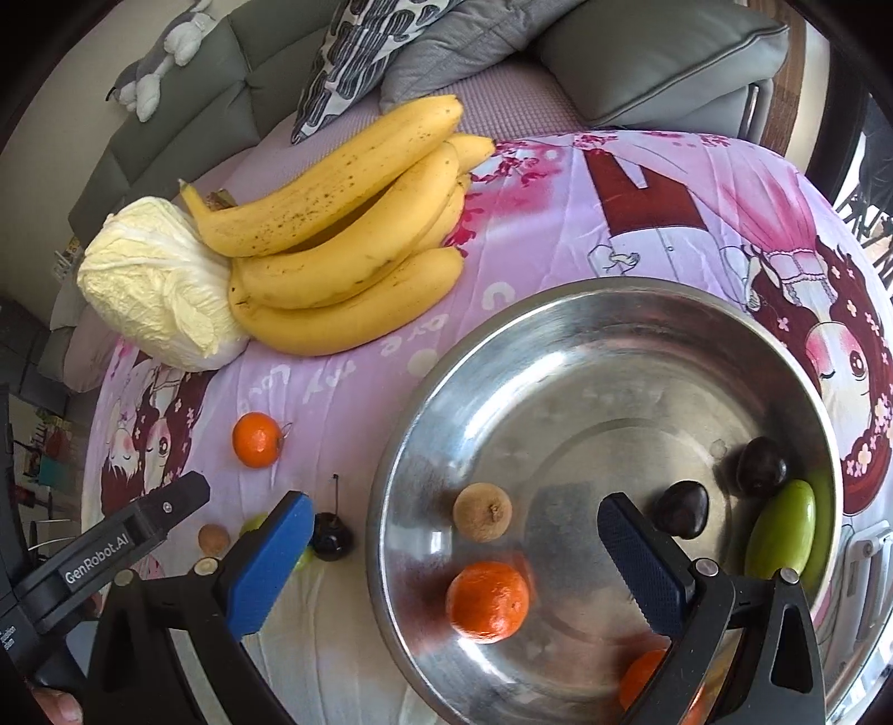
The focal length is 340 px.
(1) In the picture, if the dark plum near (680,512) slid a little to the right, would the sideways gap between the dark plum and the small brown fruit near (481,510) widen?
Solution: yes
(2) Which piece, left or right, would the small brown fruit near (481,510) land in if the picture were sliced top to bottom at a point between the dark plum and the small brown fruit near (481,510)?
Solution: left
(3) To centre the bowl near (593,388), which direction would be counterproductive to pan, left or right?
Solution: left
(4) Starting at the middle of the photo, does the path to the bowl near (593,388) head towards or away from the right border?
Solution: towards
